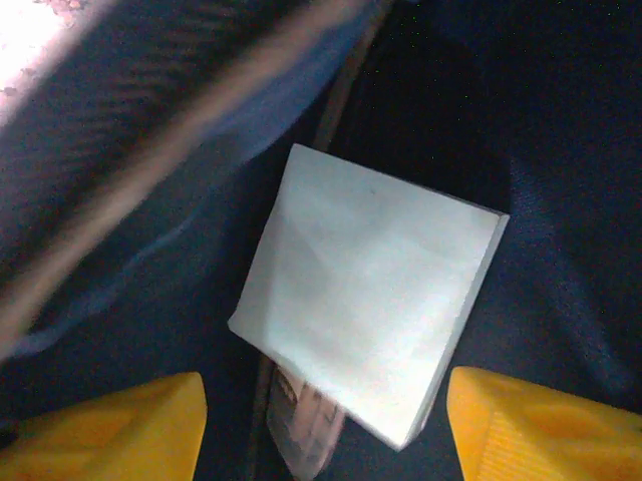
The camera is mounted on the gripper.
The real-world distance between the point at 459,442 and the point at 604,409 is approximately 0.031 m.
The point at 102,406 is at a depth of 0.074 m.
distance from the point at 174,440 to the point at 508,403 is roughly 0.064 m
